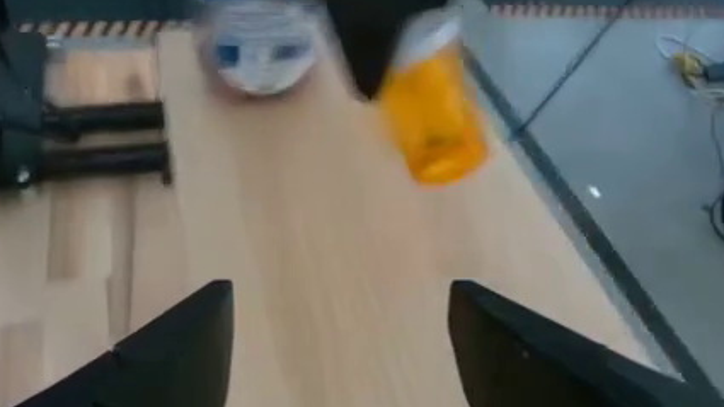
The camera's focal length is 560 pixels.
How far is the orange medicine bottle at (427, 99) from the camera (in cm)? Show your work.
Real size ≈ 4.0 cm
Edge pixels: (381, 110), (469, 90)
Size in the image = √((469 − 381)² + (110 − 90)²) = 90 px
Depth = focal length × real size ÷ size in the image = 560 × 4.0 ÷ 90 = 24.9 cm
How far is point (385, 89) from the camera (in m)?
0.25
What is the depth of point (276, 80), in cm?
31.8
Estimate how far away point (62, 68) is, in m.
0.56
